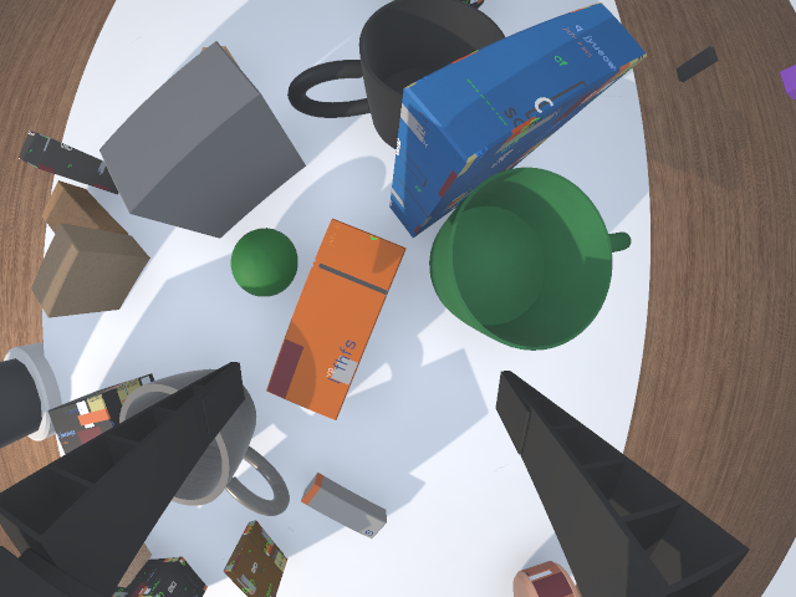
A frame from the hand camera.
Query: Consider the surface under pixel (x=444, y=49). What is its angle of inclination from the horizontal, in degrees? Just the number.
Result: 86
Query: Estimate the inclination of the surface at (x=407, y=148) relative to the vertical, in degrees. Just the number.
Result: 0
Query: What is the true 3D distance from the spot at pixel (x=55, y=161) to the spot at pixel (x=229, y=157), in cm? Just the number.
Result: 13.1
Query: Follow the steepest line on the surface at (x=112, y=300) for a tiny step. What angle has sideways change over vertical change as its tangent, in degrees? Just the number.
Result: 0
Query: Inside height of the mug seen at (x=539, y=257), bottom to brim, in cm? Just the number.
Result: 7.1
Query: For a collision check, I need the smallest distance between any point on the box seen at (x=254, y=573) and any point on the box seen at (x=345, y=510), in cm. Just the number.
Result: 5.4
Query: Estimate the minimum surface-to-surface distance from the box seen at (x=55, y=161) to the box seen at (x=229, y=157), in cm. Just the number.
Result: 6.8
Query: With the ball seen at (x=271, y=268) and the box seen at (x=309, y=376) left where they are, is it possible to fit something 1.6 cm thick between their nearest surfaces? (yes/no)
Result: no
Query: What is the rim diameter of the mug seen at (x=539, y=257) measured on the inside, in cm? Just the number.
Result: 8.0
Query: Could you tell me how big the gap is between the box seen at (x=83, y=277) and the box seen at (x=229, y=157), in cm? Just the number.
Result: 5.2
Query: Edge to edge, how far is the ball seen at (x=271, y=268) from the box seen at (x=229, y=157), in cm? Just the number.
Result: 1.8
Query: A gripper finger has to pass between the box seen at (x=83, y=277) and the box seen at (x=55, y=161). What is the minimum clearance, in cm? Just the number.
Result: 3.8
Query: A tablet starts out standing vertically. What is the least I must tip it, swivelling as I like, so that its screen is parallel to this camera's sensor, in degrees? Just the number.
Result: 86
